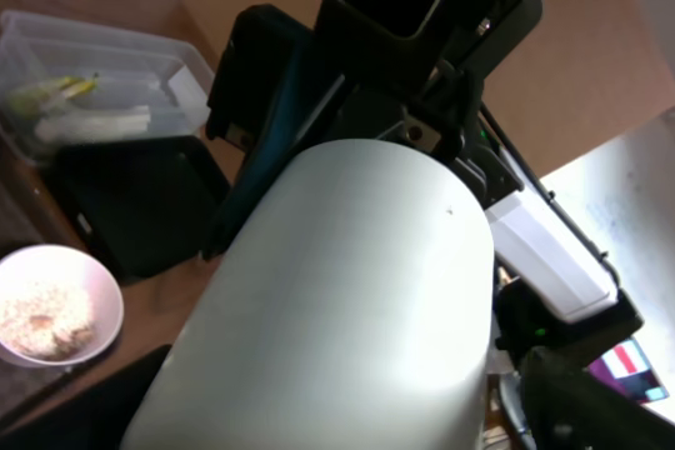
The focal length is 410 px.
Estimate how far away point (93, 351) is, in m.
0.403
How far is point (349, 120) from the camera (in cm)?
13.4
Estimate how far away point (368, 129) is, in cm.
13.4
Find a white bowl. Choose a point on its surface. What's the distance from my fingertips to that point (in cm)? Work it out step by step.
Where the fingertips would meet: at (344, 369), depth ~ 9.5 cm
White bowl: at (58, 264), depth ~ 40.8 cm
Forward = object depth - fingertip depth = 40.8 - 9.5 = 31.3 cm
Right of the fingertips ~ -29.4 cm
Down from the fingertips ~ 0.6 cm
Total distance = sqrt(forward**2 + right**2 + down**2) = sqrt(31.3**2 + (-29.4)**2 + 0.6**2) = 42.9 cm
